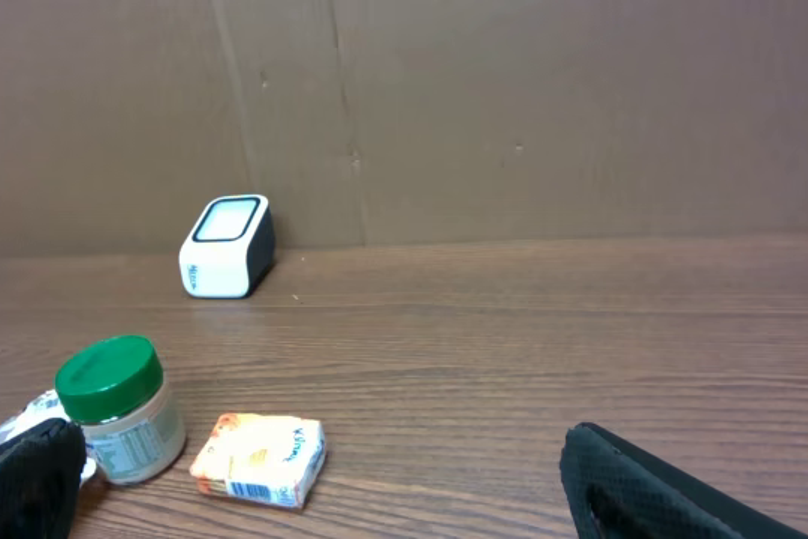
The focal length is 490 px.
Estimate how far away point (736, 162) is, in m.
0.500
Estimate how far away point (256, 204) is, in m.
0.608
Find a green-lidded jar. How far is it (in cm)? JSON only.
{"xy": [112, 387], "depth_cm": 30.4}
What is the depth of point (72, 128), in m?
0.725
